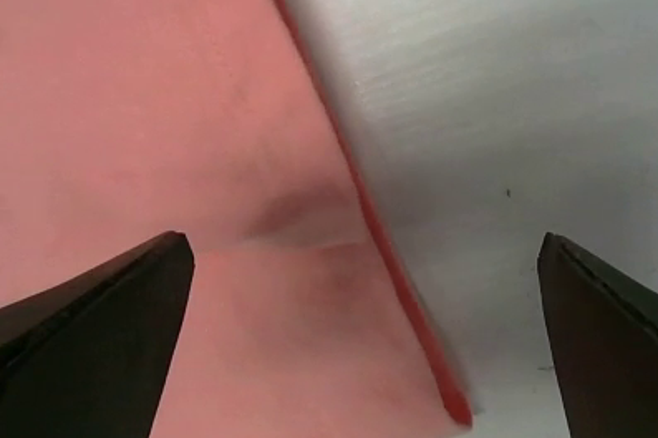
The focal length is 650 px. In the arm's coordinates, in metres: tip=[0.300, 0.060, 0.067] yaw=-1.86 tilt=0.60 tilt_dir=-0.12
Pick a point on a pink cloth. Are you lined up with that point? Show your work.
Pink cloth: at (105, 90)
Spot straight below the gripper: (391, 180)
Offset right in the image: about -0.089 m
Offset up in the image: about 0.027 m
Image right, in the arm's axes = (cos(yaw), sin(yaw)) = (cos(-1.86), sin(-1.86)) = (-0.285, -0.958)
Image up, in the arm's axes = (-sin(yaw), cos(yaw)) = (0.958, -0.285)
Move = offset right * image right + offset up * image up = -0.089 * (-0.285, -0.958) + 0.027 * (0.958, -0.285) = (0.051, 0.078) m
Target = tip + move = (0.300, 0.060) + (0.051, 0.078) = (0.351, 0.138) m
Length of the move = sqrt(0.051^2 + 0.078^2) = 0.093 m
Lined up (within 0.02 m)? 0.093 >= 0.02, so no
